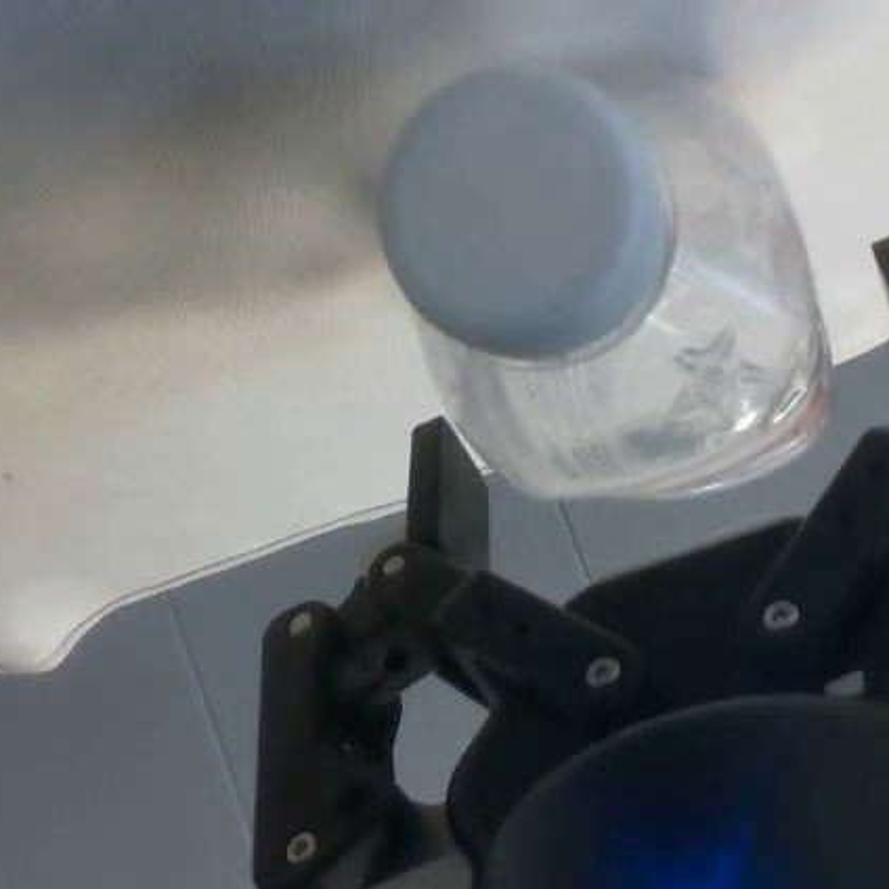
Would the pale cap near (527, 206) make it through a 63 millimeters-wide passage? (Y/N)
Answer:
Y
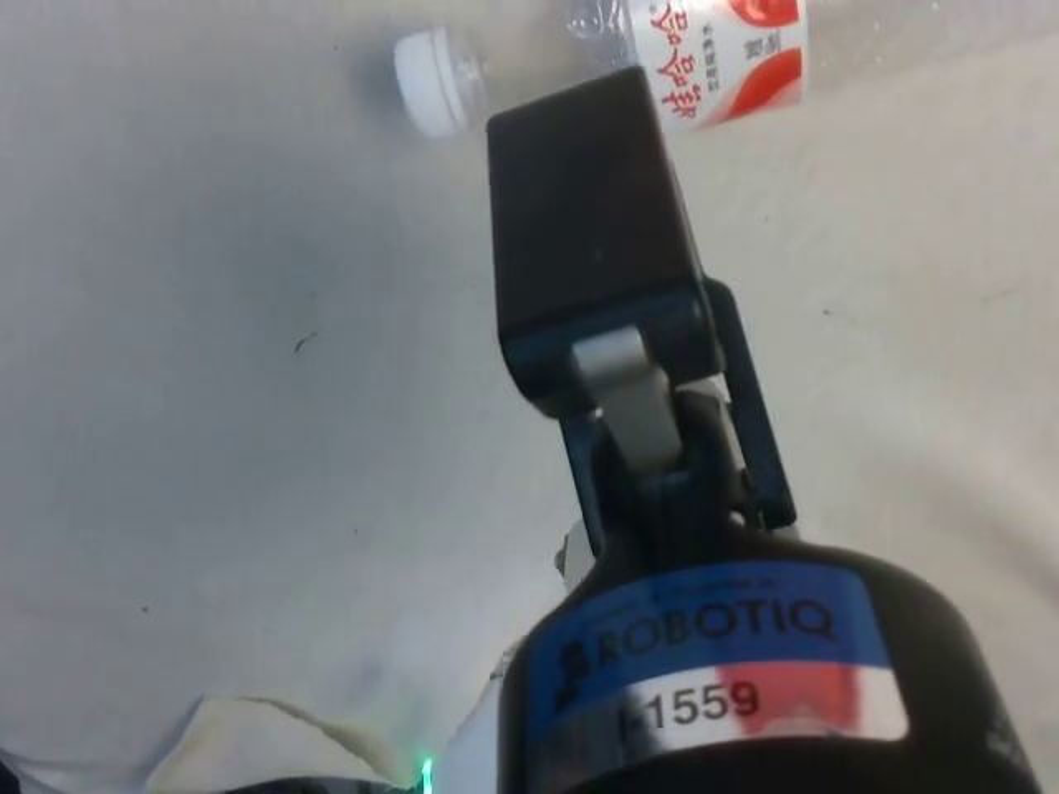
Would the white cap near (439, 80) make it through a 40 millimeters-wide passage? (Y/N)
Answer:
Y
